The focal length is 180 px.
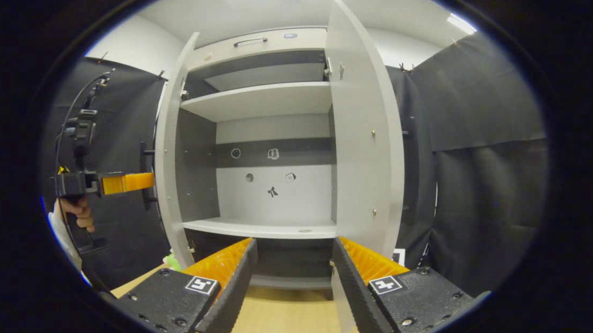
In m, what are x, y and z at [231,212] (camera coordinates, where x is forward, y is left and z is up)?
(0.736, 0.307, -0.245)

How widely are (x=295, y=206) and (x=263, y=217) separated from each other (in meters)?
0.157

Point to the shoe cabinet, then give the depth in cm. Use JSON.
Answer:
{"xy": [265, 138], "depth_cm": 71.4}

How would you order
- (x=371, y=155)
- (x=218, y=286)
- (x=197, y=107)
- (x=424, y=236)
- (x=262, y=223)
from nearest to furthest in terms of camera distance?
1. (x=218, y=286)
2. (x=371, y=155)
3. (x=197, y=107)
4. (x=262, y=223)
5. (x=424, y=236)

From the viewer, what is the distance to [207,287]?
58 mm

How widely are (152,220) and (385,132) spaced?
127.7cm

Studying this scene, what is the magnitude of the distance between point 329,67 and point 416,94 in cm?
94.4

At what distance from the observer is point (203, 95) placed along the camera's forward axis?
56.2 cm

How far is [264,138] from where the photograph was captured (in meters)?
0.714

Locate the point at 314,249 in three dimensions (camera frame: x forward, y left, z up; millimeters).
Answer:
(592, -71, -363)

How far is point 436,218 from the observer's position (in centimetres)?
81.3

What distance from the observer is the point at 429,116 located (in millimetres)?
830

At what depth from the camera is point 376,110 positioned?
0.525 feet

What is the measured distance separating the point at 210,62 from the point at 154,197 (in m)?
0.985

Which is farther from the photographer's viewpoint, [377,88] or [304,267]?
[304,267]

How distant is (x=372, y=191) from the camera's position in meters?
0.186

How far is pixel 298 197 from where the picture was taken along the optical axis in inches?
27.89

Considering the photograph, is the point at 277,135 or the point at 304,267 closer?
the point at 304,267
